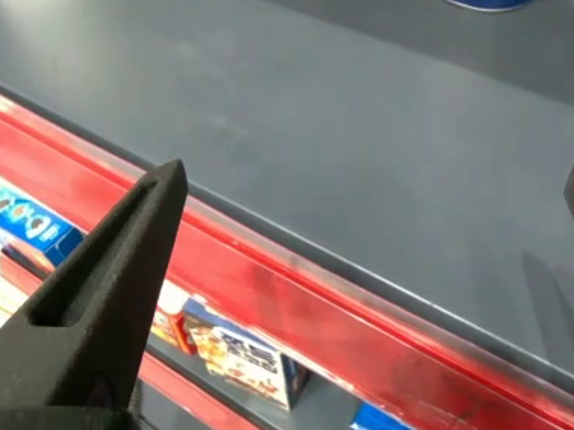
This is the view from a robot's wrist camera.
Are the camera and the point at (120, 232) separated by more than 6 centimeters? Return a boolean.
true
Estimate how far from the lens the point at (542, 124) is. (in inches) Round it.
8 inches
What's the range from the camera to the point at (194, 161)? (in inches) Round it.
8 inches
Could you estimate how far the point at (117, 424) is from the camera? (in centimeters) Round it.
7 centimeters
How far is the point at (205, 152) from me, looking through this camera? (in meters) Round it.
0.21 meters
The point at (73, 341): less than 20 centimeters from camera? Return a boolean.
true
